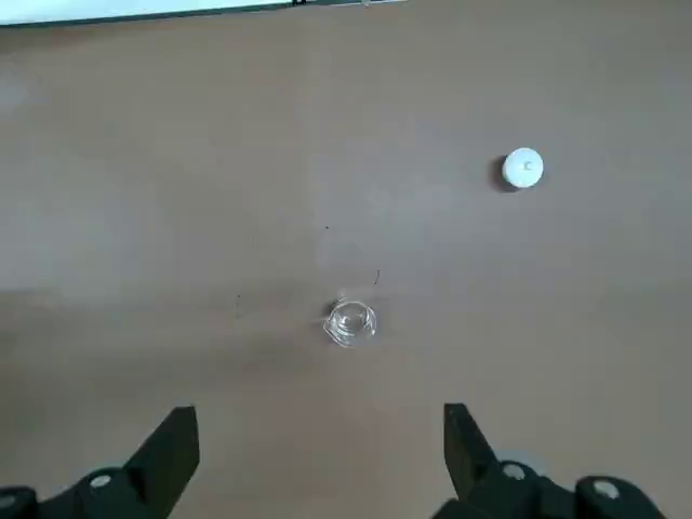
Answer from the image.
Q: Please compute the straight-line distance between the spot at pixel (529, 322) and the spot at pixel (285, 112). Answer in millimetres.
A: 447 mm
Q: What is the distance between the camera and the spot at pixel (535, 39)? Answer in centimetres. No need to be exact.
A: 57 cm
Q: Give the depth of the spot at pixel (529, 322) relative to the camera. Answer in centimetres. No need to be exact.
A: 59 cm
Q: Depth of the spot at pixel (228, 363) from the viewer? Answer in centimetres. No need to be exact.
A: 59 cm
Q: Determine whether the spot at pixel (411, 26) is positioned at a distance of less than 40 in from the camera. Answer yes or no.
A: yes
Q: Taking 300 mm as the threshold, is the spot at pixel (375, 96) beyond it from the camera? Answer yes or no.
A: yes
